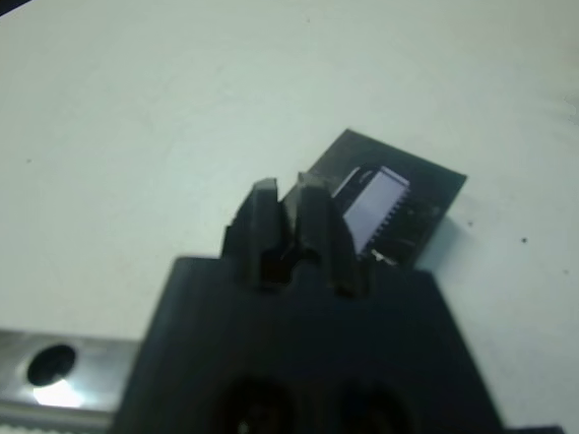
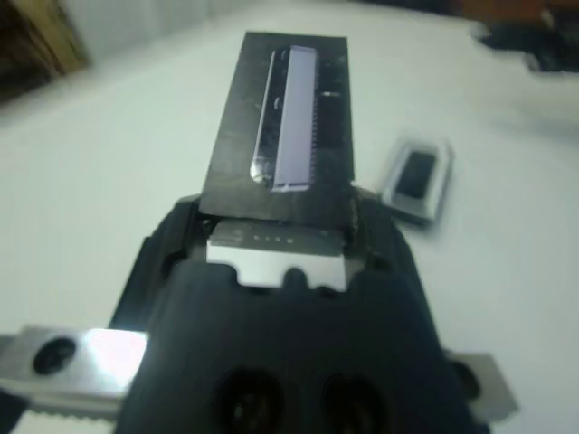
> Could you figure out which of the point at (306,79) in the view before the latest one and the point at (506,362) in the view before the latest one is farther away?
The point at (306,79) in the view before the latest one
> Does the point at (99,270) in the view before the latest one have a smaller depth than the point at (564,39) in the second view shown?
Yes
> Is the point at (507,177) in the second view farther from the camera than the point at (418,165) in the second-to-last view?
Yes
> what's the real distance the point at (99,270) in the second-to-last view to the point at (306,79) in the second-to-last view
About 15.3 cm
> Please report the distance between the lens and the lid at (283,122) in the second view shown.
About 10.9 cm
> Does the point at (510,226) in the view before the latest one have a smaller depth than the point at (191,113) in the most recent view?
Yes
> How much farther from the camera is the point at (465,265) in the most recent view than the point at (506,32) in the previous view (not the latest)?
2.8 cm
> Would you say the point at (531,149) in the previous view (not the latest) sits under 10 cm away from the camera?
No
